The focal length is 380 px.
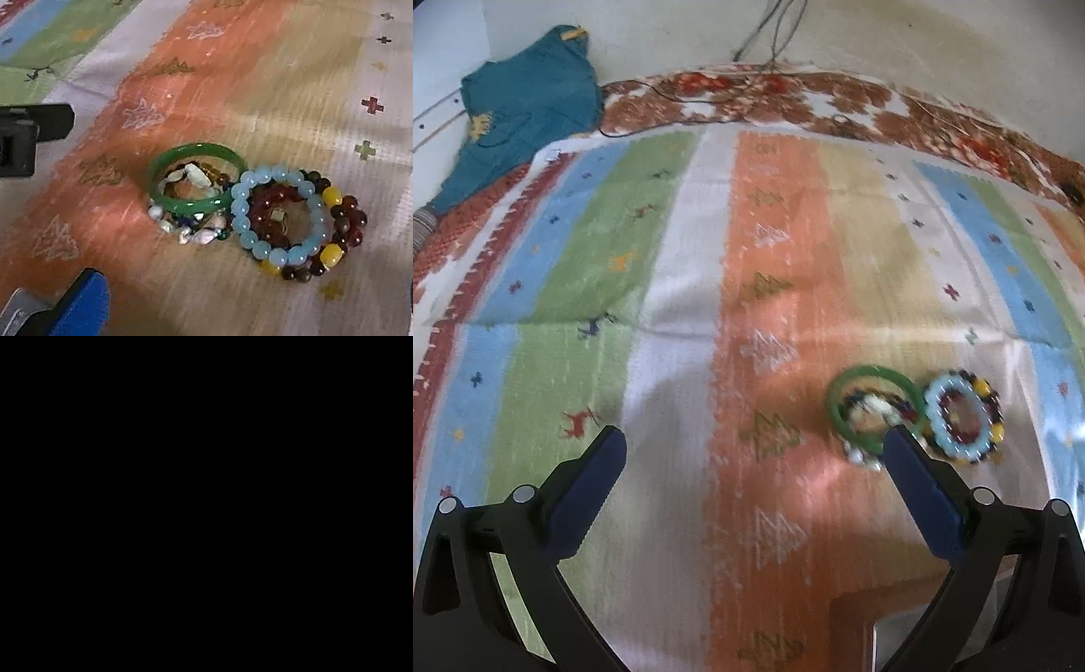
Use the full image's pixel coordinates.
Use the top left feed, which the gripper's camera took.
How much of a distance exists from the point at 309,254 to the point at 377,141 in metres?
0.118

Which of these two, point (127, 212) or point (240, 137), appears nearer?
point (127, 212)

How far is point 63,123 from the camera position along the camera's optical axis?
0.182 meters

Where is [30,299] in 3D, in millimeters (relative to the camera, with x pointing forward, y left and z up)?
(173, 93, -66)

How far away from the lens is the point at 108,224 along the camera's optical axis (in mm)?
267

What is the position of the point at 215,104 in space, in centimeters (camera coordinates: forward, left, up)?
(32.7, -0.7, 5.4)

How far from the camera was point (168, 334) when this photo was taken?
216mm

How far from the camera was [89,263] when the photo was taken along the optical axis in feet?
0.815

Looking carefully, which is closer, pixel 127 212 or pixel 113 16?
pixel 127 212

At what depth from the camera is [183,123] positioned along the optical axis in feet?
1.044

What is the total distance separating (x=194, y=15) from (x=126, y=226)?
0.878 feet

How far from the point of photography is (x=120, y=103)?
0.343 meters

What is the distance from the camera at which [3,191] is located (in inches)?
11.43

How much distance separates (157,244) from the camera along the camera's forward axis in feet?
0.837

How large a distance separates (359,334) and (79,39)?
410 mm

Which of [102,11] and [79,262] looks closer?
[79,262]

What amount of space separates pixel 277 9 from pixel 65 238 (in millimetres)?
334
